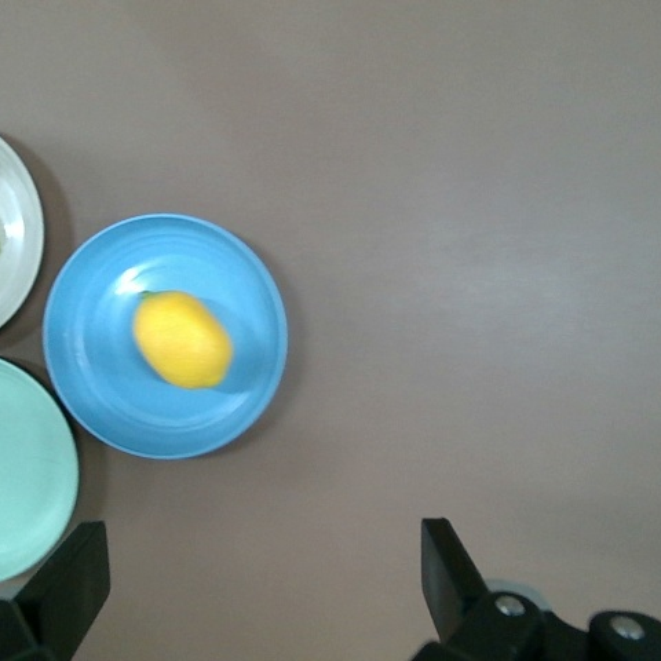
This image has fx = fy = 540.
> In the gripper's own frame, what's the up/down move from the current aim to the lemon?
up: 1.2 in
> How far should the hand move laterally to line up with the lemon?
left: 2.9 in
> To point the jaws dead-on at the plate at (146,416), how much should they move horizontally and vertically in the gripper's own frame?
left: 4.5 in / down: 1.6 in
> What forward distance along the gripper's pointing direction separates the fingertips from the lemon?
roughly 8.9 in
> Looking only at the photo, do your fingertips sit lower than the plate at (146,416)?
yes
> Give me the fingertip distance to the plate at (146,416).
roughly 11.7 in
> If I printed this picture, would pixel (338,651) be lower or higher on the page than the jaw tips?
lower
